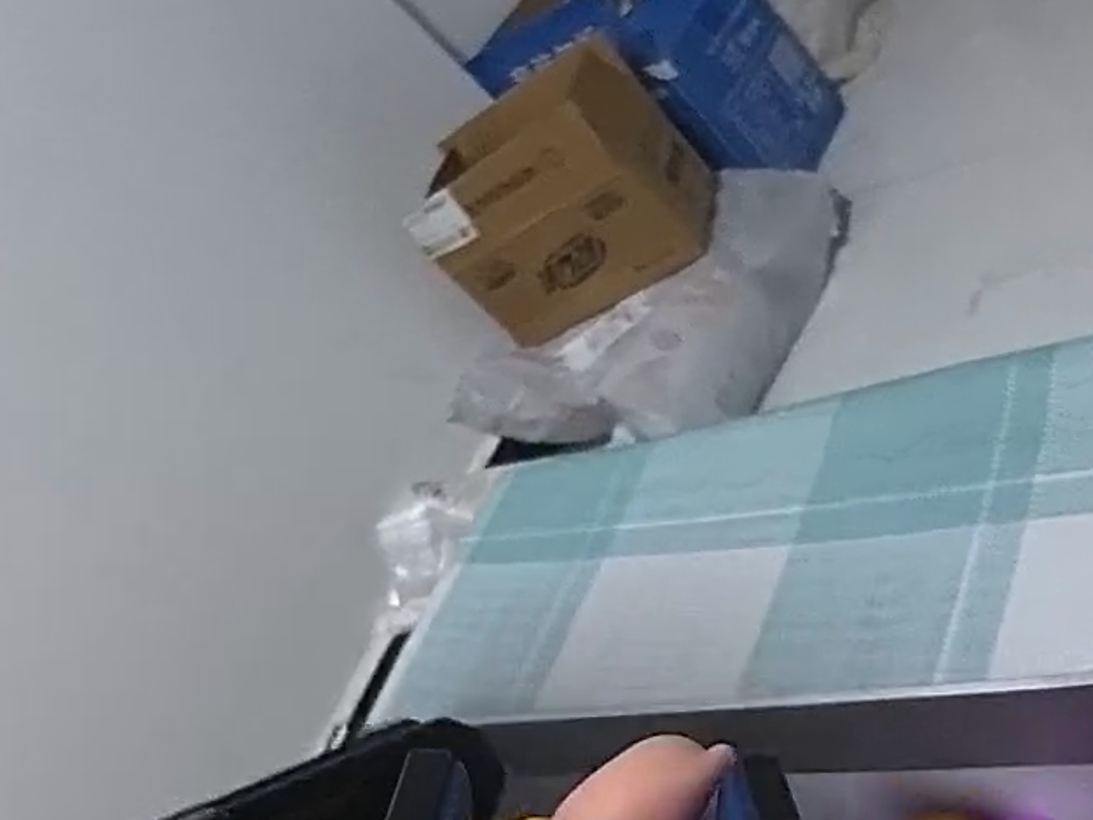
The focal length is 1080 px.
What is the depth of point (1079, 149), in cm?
97.9
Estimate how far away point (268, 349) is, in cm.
108.1
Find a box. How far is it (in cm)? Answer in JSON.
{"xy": [573, 194], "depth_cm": 105.4}
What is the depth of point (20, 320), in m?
0.903
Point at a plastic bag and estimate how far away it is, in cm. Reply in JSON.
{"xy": [690, 353], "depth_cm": 103.3}
